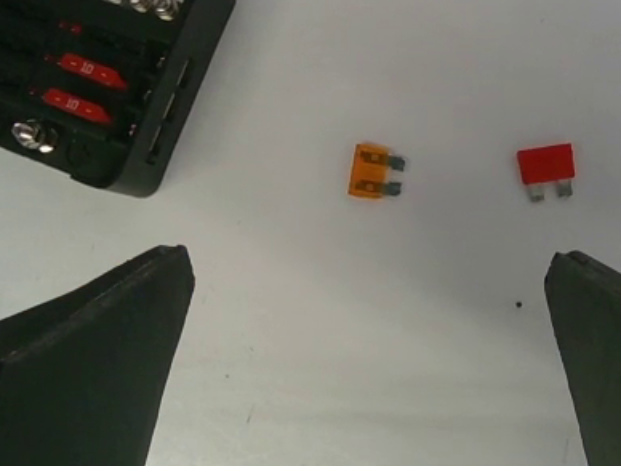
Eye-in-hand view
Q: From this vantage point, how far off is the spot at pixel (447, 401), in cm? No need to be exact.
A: 22 cm
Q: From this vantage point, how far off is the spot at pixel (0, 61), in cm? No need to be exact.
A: 22 cm
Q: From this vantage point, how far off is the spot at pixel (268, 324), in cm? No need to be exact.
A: 23 cm
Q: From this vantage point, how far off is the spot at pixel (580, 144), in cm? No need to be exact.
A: 21 cm
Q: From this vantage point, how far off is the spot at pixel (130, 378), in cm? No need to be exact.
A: 12 cm
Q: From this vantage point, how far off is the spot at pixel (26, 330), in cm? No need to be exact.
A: 10 cm
